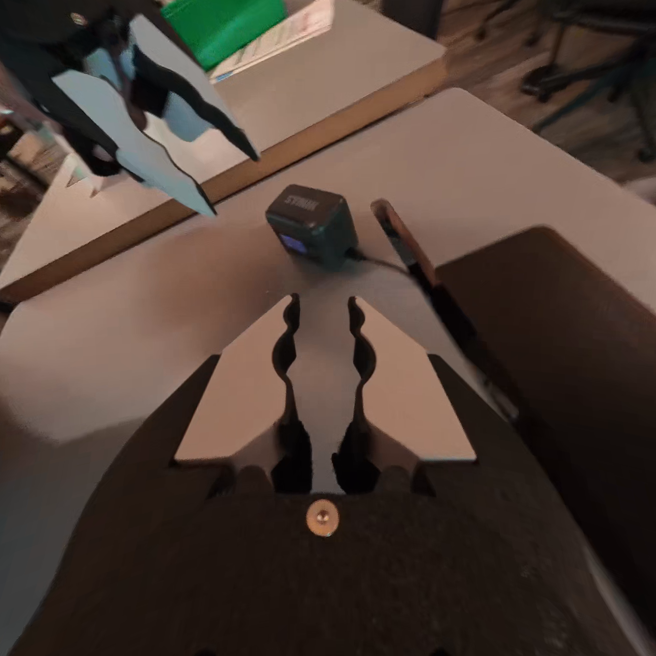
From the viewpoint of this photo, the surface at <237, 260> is 335 mm away.
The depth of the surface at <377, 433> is 69 mm.
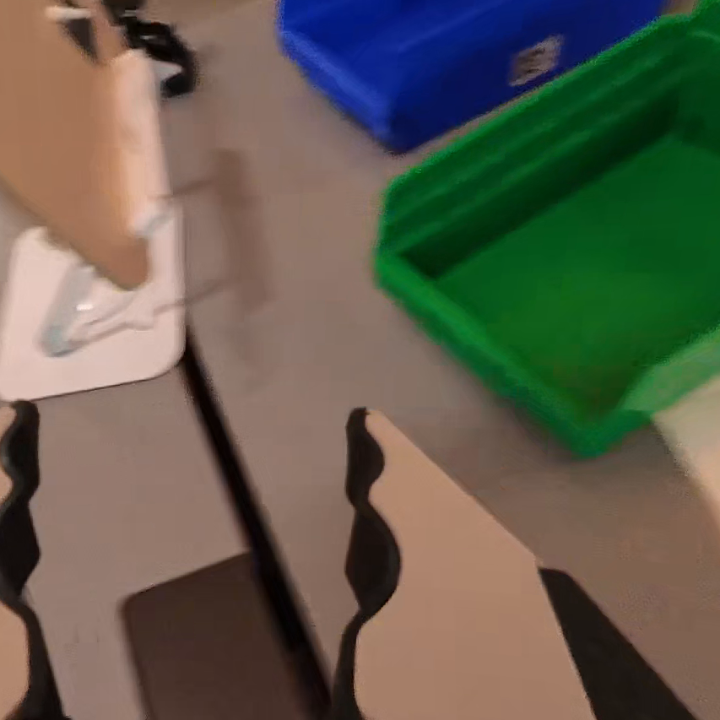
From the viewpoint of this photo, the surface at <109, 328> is 572 mm away.
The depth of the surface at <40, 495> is 470 mm.
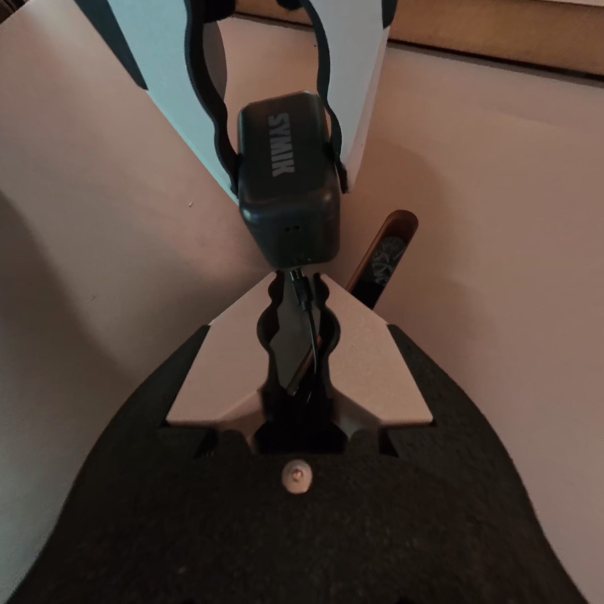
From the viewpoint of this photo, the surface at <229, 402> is 68 mm away.
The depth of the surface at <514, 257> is 150 mm.
